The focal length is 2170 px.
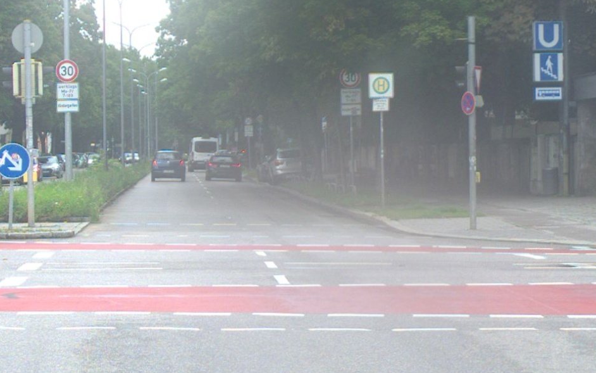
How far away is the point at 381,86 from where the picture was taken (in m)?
61.7

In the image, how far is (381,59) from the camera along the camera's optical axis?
204ft

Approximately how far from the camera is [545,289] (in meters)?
23.0

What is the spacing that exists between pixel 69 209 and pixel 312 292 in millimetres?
22405

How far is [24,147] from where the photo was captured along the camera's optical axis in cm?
3654

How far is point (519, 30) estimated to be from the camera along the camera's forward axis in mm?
55983

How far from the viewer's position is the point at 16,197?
44.4 meters

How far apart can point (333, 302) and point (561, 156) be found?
124 feet

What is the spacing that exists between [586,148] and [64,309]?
37.3 metres

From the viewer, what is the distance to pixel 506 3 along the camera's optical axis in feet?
178

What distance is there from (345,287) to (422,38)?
110 feet

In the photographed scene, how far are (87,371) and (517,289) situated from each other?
9219 millimetres

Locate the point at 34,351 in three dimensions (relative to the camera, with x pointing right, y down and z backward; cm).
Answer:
(-193, 120, -1580)

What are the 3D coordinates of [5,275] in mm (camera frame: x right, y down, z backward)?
(-3476, 1045, -25635)

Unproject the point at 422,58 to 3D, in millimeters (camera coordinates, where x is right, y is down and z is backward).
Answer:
(3343, -3407, -58615)

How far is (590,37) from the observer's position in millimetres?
55647

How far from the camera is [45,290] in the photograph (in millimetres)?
23027

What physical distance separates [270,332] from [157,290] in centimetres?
496
